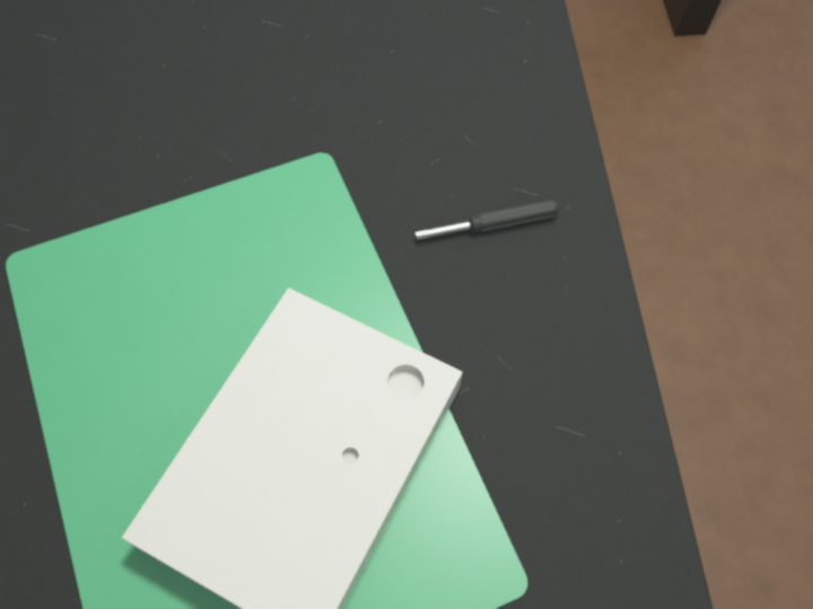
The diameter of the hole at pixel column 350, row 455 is 0.012 m.
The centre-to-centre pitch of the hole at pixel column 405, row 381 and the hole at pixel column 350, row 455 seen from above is 0.065 m.
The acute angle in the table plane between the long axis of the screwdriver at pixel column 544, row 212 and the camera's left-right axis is 13°.
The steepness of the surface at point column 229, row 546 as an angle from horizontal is 0°.
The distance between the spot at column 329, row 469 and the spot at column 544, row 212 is 0.274 m.
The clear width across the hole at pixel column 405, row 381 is 0.026 m.
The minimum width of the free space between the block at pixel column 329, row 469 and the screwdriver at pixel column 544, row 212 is 0.096 m.
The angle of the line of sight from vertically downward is 27°.
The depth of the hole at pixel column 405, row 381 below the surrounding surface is 0.010 m.
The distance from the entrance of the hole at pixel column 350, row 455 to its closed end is 0.007 m.
